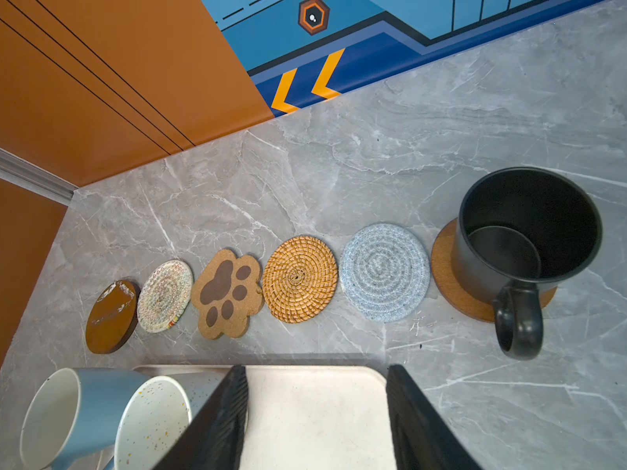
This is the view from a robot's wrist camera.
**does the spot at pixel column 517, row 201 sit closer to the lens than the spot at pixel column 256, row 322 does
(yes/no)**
yes

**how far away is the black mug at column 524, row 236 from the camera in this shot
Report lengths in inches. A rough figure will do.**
around 10 inches

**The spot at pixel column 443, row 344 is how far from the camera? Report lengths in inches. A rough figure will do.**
around 10 inches

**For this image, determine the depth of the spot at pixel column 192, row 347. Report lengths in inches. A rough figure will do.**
around 15 inches

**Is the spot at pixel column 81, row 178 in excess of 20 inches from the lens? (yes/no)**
yes

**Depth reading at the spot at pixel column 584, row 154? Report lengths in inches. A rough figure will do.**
around 11 inches

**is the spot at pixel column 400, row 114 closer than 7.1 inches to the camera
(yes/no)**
no

